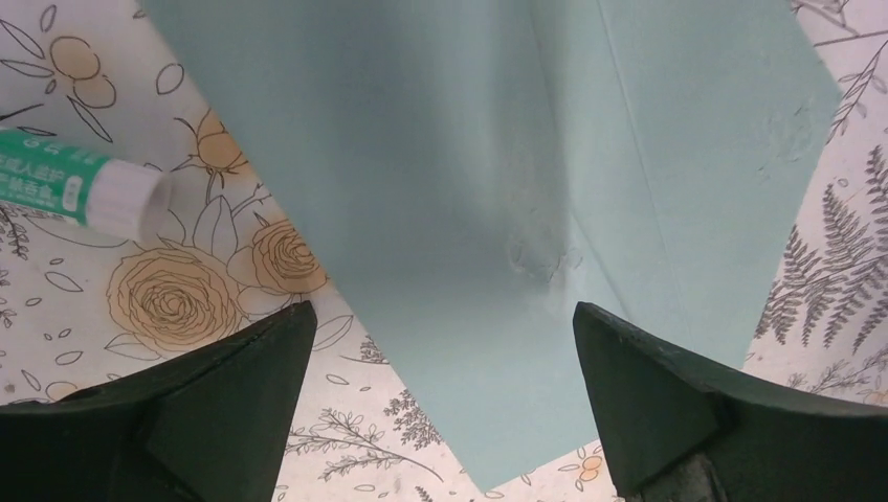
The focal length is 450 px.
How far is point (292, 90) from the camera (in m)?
0.12
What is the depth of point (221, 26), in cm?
11.5
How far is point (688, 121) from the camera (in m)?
0.15
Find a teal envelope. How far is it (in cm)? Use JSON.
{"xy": [526, 156], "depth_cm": 14.3}
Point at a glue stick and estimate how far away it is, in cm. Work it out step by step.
Pixel: (63, 180)
Opposite edges: (67, 220), (89, 151)
Size in pixels = √((89 − 67)² + (220 − 151)²) = 72 px
Actual size ≈ 1.8 cm
Depth = focal length × actual size / size in pixels = 450 × 1.8 / 72 = 11.2 cm
